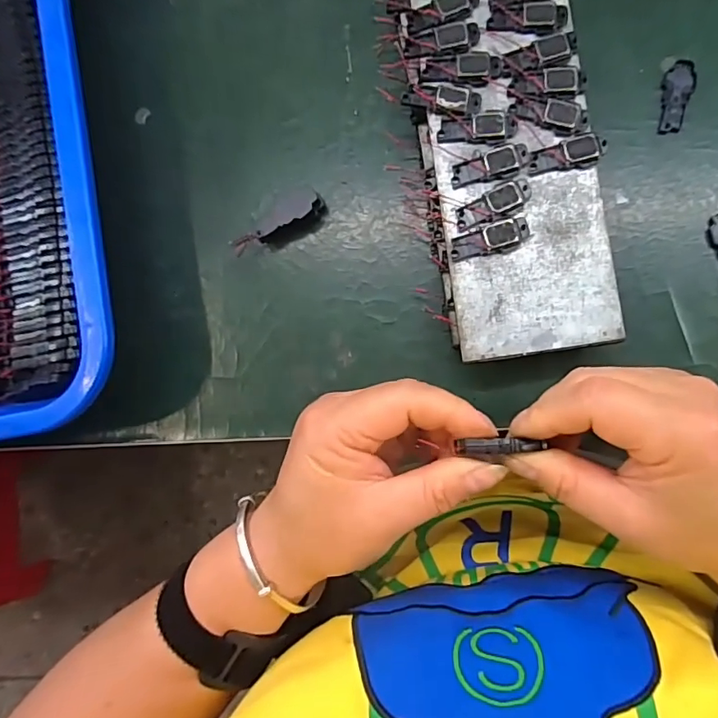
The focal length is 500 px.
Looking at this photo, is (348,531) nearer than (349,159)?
Yes

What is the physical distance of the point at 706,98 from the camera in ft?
0.816

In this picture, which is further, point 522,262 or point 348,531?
point 522,262

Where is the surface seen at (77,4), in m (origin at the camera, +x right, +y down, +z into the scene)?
(-0.165, -0.215, 0.333)

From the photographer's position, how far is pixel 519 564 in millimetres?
272

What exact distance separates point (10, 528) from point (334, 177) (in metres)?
1.222

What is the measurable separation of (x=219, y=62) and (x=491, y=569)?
0.333m

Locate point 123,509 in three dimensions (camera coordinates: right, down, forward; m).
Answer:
(-0.501, 0.331, 1.198)

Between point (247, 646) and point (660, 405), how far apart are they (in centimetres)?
21.8

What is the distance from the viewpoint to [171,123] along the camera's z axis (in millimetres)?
319

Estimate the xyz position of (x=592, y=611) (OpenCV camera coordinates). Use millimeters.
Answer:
(107, 115, 216)

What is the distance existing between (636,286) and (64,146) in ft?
0.992

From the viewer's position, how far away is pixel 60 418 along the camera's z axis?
10.62 inches

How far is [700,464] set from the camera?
0.160m

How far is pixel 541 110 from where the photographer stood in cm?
23.8

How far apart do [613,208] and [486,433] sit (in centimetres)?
15.2

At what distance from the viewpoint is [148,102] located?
32.1 cm

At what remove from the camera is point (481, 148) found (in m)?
0.245

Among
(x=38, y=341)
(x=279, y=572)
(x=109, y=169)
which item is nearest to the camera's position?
(x=279, y=572)

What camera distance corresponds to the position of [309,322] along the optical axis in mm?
286

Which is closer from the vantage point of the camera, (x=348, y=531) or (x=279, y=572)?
(x=348, y=531)

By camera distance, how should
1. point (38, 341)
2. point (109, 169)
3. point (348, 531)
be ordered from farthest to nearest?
point (109, 169), point (38, 341), point (348, 531)

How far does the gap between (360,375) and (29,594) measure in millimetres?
1339
